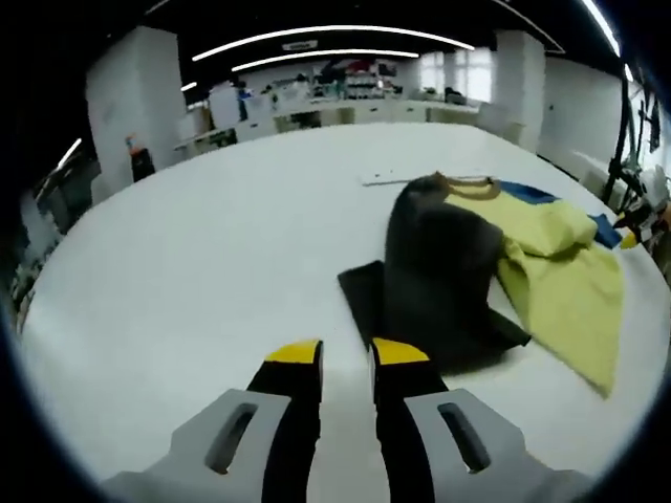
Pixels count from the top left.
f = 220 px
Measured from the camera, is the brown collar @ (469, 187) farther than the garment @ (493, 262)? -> yep
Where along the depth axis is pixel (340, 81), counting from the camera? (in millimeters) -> 4789 millimeters.
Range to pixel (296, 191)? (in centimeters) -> 33.4 centimeters from the camera.
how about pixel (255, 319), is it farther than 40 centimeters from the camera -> nope
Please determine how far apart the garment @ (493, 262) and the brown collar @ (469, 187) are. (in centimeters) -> Roughly 20.6 centimeters in a straight line.
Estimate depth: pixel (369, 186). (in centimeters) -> 33.2 centimeters.
